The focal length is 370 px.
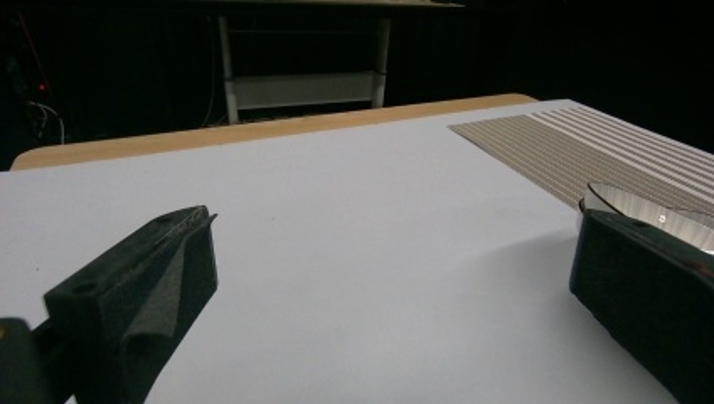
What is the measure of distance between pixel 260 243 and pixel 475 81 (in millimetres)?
1384

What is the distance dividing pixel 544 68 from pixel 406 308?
1.125m

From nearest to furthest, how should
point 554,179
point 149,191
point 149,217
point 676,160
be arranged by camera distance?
point 149,217
point 149,191
point 554,179
point 676,160

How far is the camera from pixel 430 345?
21.5 cm

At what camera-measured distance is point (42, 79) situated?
1382 millimetres

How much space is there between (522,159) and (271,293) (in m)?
0.339

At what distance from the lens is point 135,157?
1.241ft

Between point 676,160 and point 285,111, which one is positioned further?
point 285,111

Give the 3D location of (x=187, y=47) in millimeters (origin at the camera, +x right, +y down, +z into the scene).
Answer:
(-690, -629, 1479)

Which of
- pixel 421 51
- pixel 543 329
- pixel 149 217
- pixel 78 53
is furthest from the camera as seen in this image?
pixel 421 51

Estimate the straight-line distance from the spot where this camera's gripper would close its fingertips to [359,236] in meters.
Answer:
0.183

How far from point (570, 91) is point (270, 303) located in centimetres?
107.9

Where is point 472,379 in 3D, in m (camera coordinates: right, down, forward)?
(0.063, 0.097, 0.199)

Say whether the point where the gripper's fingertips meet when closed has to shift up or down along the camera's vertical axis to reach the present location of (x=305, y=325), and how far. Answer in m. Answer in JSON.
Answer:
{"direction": "down", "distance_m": 0.067}

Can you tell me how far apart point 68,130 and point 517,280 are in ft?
5.979

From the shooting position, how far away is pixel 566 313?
0.244m

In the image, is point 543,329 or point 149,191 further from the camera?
point 149,191

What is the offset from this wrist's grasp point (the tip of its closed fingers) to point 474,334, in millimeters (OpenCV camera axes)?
(62, 74, 111)

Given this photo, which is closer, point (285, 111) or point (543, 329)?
point (543, 329)

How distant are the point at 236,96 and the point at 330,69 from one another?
468 millimetres

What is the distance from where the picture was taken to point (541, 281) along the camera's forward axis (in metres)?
0.267

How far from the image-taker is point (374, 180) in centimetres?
36.9

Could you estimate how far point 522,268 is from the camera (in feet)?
0.913

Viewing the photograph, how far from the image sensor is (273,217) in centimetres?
30.7

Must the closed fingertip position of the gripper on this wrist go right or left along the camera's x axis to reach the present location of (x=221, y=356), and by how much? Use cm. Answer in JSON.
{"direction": "left", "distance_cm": 8.4}

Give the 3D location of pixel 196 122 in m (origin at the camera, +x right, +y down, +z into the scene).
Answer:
(-0.714, -0.357, 1.616)

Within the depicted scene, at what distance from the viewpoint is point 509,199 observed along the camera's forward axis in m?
0.359
